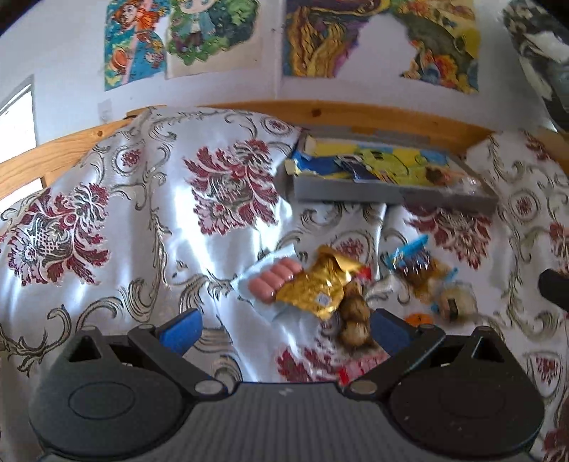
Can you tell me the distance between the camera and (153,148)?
1.090 ft

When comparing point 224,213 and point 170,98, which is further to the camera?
point 170,98

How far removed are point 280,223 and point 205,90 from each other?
0.468 meters

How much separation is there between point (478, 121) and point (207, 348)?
2.638 feet

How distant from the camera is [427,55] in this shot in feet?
1.521

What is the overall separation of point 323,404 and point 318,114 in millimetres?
584

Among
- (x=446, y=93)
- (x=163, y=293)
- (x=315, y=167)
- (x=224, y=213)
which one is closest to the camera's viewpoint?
(x=163, y=293)

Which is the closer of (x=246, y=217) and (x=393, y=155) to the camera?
(x=246, y=217)

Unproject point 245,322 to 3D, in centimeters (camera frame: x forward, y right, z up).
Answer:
(24.6, -4.0, -7.4)

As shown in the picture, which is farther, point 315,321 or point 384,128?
point 384,128

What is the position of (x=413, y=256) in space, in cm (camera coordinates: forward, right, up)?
(29.2, 15.2, -1.2)

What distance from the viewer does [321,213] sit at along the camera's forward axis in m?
0.389

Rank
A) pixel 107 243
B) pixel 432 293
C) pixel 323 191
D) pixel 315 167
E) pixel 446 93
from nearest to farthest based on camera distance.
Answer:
pixel 107 243, pixel 432 293, pixel 323 191, pixel 315 167, pixel 446 93

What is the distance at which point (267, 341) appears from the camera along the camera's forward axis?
23.0 centimetres

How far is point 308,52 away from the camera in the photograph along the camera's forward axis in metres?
0.507

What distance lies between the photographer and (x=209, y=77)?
1.821ft

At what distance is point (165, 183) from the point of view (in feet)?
0.978

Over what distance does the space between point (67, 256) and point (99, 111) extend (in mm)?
700

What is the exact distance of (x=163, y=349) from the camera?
2.98 inches

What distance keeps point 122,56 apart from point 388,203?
0.831m

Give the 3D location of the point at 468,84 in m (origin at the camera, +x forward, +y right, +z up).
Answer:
(0.479, 0.488, 0.434)

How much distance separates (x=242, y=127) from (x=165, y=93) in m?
0.367

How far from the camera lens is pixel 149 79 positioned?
55.7cm
